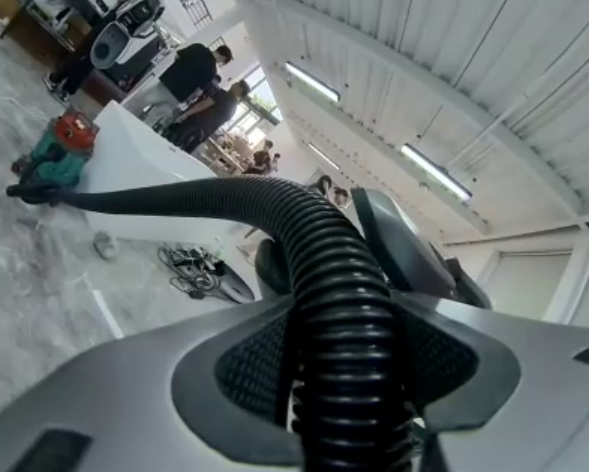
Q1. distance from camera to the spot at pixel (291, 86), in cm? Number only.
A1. 370.9

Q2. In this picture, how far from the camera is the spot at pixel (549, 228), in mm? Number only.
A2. 1727

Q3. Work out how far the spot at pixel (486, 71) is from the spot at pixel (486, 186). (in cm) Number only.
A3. 176.4

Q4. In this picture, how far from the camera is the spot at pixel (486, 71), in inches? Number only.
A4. 45.4

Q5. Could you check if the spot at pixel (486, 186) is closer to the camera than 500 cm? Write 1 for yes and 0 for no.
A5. 1

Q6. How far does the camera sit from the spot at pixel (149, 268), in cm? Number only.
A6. 146.1

